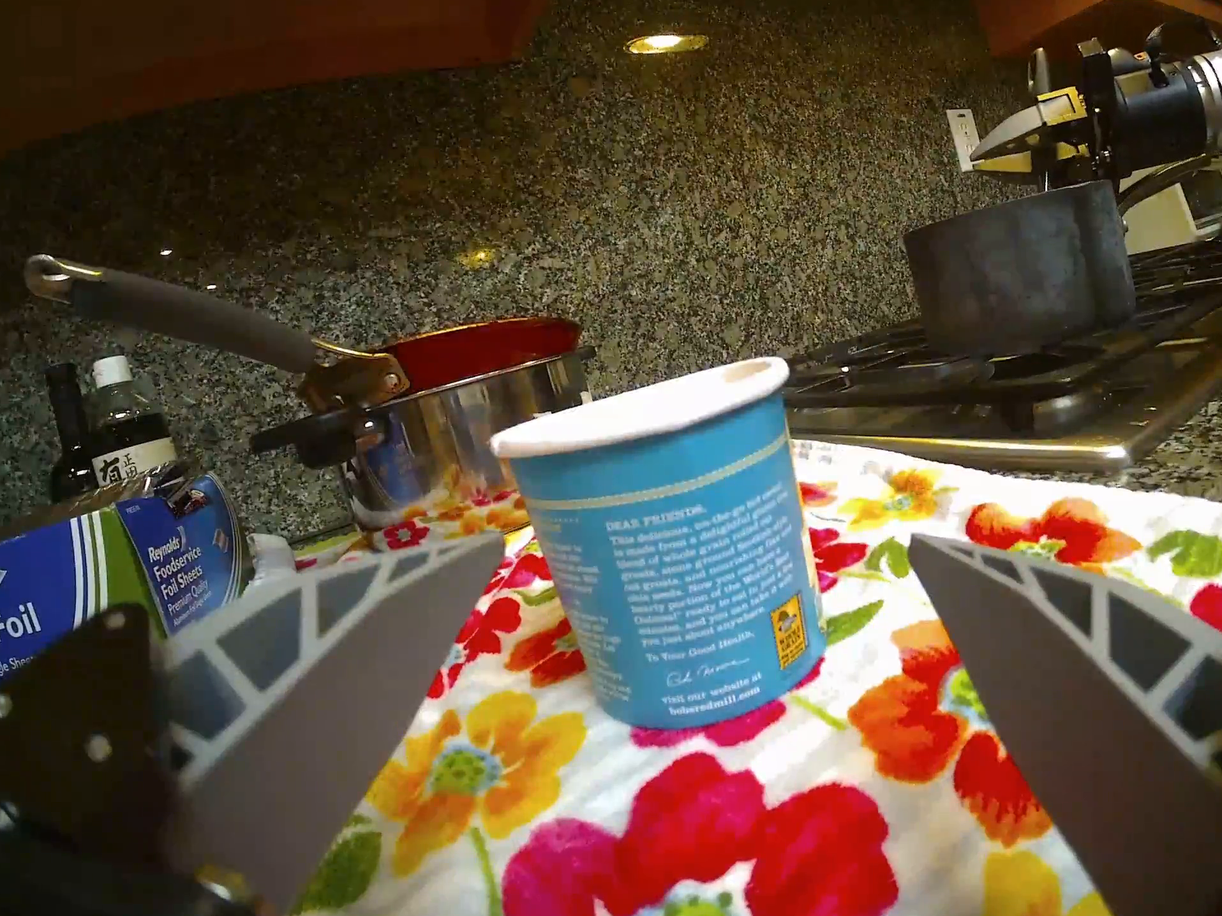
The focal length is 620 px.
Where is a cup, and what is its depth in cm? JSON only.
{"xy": [666, 554], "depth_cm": 14.5}
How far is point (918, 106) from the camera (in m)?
1.01
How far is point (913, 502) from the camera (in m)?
0.26
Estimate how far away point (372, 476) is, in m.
0.38
